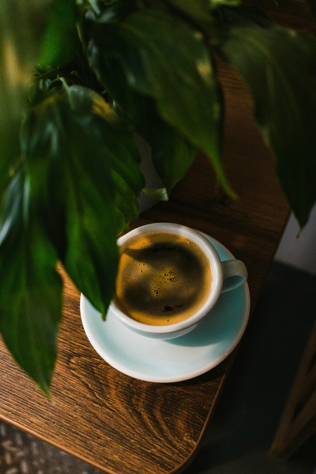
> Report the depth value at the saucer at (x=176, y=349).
Estimated at 434 mm.
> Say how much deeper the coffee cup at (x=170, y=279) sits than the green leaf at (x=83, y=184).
Close to 156 mm.
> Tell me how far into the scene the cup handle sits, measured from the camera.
It's roughly 431 mm from the lens.
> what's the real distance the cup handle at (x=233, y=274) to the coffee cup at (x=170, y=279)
Approximately 58 mm.
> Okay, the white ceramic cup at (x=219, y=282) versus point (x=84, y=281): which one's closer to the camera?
Pretty sure it's point (x=84, y=281).
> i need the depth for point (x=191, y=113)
267 mm.
